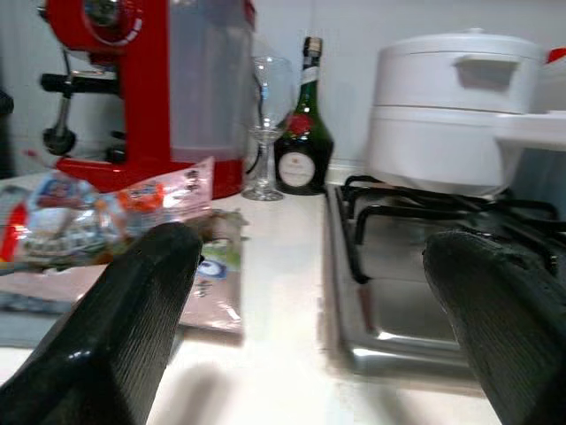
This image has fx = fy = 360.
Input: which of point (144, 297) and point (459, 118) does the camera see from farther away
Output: Point (459, 118) is farther.
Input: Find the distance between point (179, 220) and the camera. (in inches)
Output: Depth: 8 in.
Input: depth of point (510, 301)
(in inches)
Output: About 3 in from the camera.
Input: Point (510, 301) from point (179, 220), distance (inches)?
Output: Around 7 in, point to point.
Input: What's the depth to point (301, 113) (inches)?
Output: 21 in, roughly.
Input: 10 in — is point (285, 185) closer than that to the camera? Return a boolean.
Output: False
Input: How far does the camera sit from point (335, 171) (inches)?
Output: It's 24 in away.
